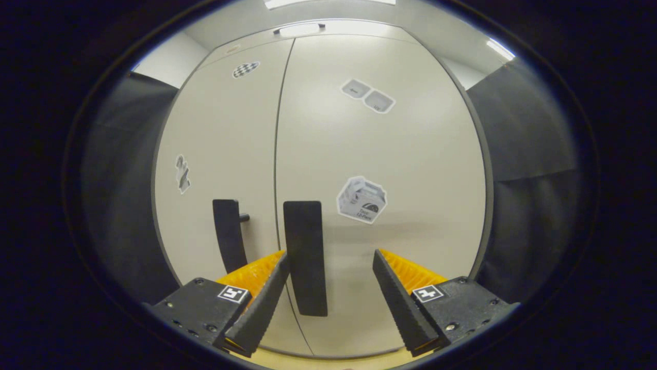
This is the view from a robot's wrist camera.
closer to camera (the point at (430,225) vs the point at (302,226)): point at (302,226)
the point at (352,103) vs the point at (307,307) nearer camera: point at (307,307)
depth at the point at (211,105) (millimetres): 167
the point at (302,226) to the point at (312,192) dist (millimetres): 44
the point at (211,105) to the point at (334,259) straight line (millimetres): 278
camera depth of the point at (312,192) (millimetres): 153
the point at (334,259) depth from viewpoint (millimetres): 149
